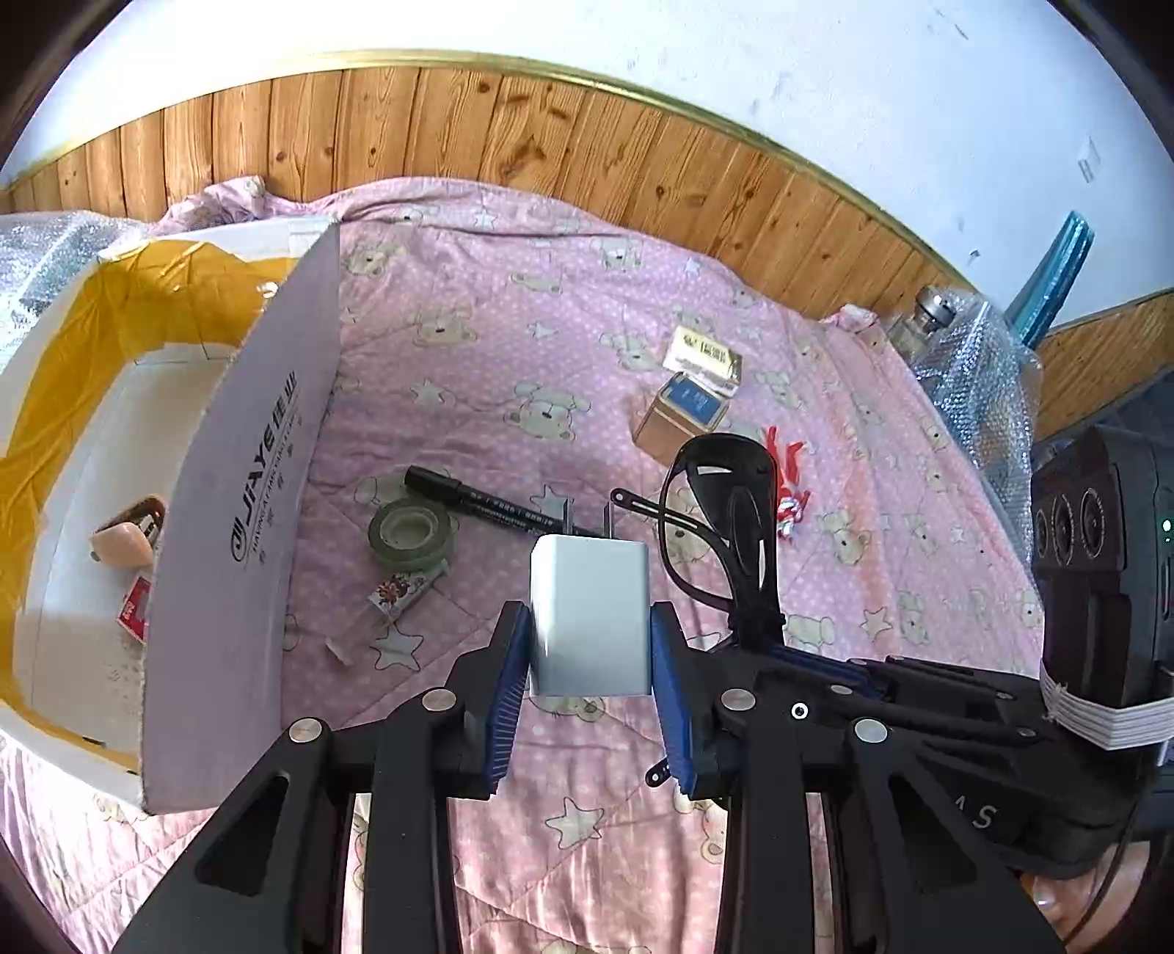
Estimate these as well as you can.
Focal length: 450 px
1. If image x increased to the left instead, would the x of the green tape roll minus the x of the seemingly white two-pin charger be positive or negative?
positive
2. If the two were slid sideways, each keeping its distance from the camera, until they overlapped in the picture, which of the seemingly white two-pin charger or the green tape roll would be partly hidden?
the green tape roll
